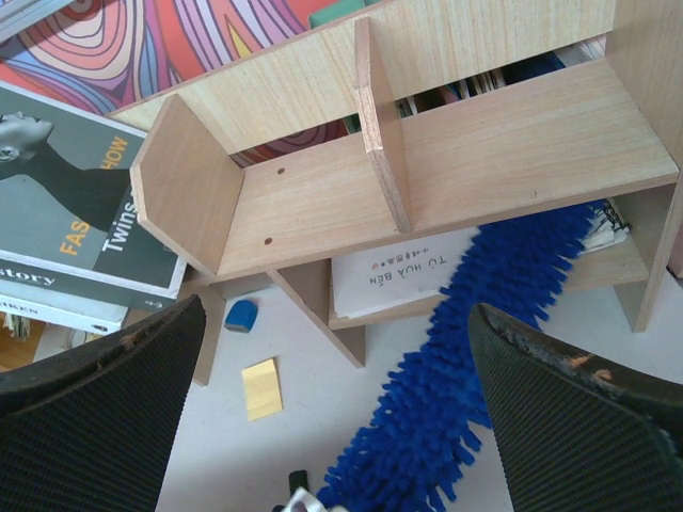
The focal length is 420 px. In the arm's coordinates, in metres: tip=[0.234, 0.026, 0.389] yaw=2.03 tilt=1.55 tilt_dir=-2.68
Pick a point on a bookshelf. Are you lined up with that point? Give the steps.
Bookshelf: pixel (591, 130)
Where the gripper would land if lowered straight down: (451, 456)
Offset right in the picture ≈ 0.155 m
Offset up in the picture ≈ 0.199 m
Picture right, in the arm's axes = (cos(yaw), sin(yaw)) = (cos(2.03), sin(2.03)) = (-0.443, 0.896)
Picture up, in the arm's axes = (-sin(yaw), cos(yaw)) = (-0.896, -0.443)
Move = offset right · picture right + offset up · picture up = 0.155 · (-0.443, 0.896) + 0.199 · (-0.896, -0.443) = (-0.247, 0.051) m
Target = tip + move = (0.234, 0.026) + (-0.247, 0.051) = (-0.013, 0.077) m
Length of the move = √((-0.247)² + 0.051²) = 0.252 m
Lined up (within 0.02 m)? 0.252 ≥ 0.02, so no
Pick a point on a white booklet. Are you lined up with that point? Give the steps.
White booklet: pixel (390, 276)
Where the gripper would land if lowered straight down: (451, 456)
Offset right in the picture ≈ -0.041 m
Offset up in the picture ≈ 0.191 m
Picture right, in the arm's axes = (cos(yaw), sin(yaw)) = (cos(2.03), sin(2.03)) = (-0.443, 0.896)
Picture up, in the arm's axes = (-sin(yaw), cos(yaw)) = (-0.896, -0.443)
Move = offset right · picture right + offset up · picture up = -0.041 · (-0.443, 0.896) + 0.191 · (-0.896, -0.443) = (-0.153, -0.121) m
Target = tip + move = (0.234, 0.026) + (-0.153, -0.121) = (0.081, -0.095) m
Length of the move = √((-0.153)² + (-0.121)²) = 0.195 m
Lined up (within 0.02 m)? 0.195 ≥ 0.02, so no
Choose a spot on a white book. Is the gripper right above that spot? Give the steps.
White book: pixel (89, 315)
Where the gripper would land if lowered straight down: (451, 456)
Offset right in the picture ≈ -0.268 m
Offset up in the picture ≈ 0.107 m
Picture right, in the arm's axes = (cos(yaw), sin(yaw)) = (cos(2.03), sin(2.03)) = (-0.443, 0.896)
Picture up, in the arm's axes = (-sin(yaw), cos(yaw)) = (-0.896, -0.443)
Move = offset right · picture right + offset up · picture up = -0.268 · (-0.443, 0.896) + 0.107 · (-0.896, -0.443) = (0.023, -0.288) m
Target = tip + move = (0.234, 0.026) + (0.023, -0.288) = (0.257, -0.262) m
Length of the move = √(0.023² + (-0.288)²) = 0.289 m
Lined up (within 0.02 m)? 0.289 ≥ 0.02, so no
